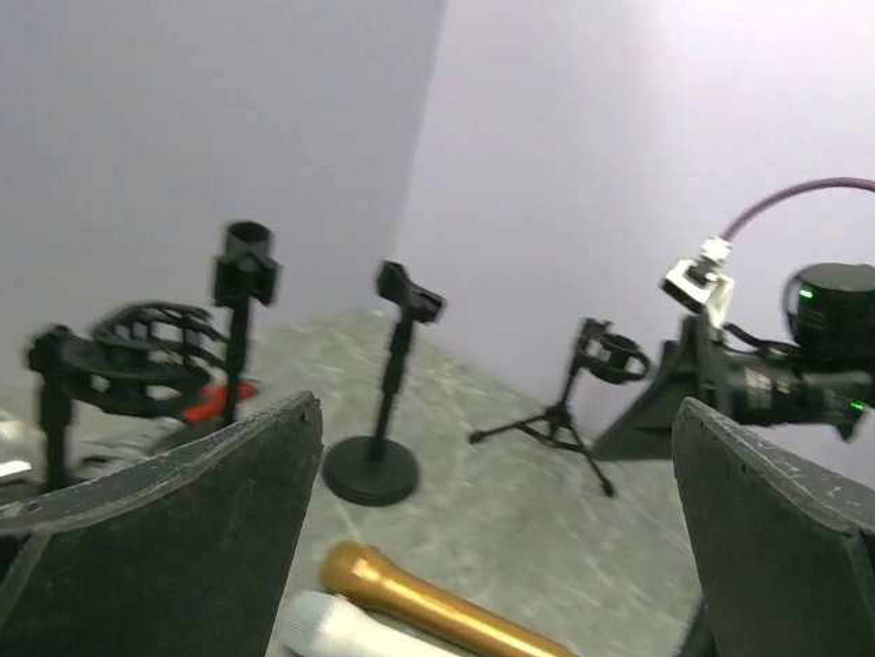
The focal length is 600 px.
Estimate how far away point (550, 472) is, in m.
0.770
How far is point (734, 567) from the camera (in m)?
0.106
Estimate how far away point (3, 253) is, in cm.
58.4
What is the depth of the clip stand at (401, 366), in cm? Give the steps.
Actual size ≈ 23.4 cm
Edge pixels: (361, 504), (424, 289)
Size in pixels = √((424 - 361)² + (504 - 289)²) = 224 px
Distance from the camera = focal length × actual size / size in pixels = 600 × 23.4 / 224 = 62.7 cm
